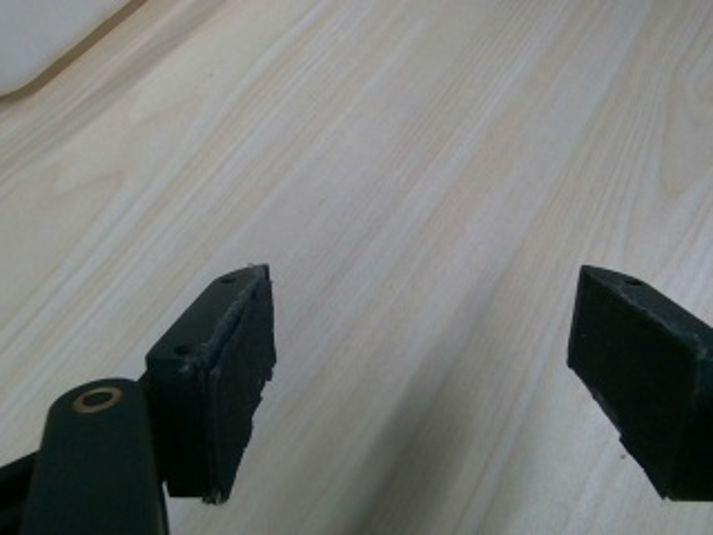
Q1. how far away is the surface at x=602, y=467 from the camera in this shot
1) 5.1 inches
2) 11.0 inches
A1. 1) 5.1 inches

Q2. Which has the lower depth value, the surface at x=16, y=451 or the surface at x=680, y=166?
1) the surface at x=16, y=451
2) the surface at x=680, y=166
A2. 1) the surface at x=16, y=451

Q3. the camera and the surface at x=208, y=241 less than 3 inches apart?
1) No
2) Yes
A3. 1) No

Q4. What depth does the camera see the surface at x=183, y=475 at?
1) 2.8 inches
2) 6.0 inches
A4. 1) 2.8 inches

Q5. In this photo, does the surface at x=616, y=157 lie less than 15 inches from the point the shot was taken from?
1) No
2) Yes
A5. 2) Yes

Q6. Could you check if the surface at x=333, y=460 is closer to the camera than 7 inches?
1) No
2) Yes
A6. 2) Yes

